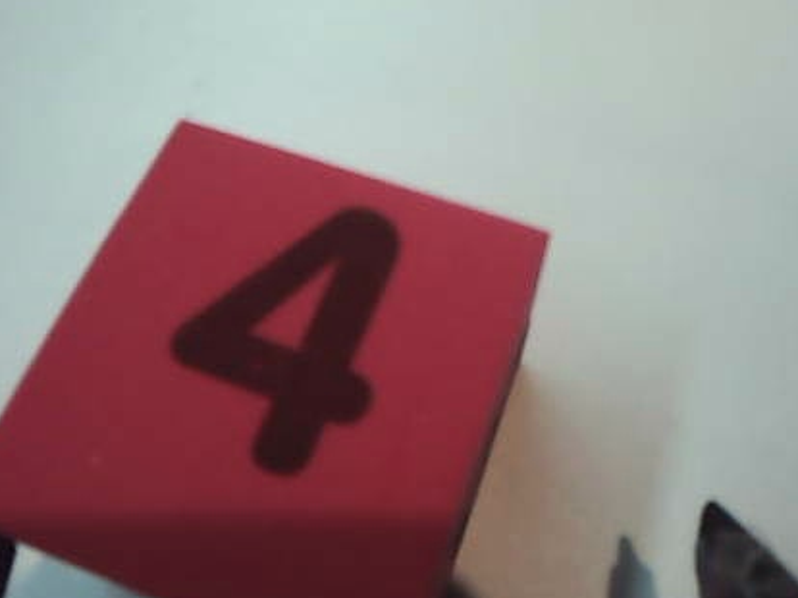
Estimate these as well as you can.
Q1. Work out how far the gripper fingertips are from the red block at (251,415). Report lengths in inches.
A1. The fingertips are 0.8 in from the red block at (251,415).

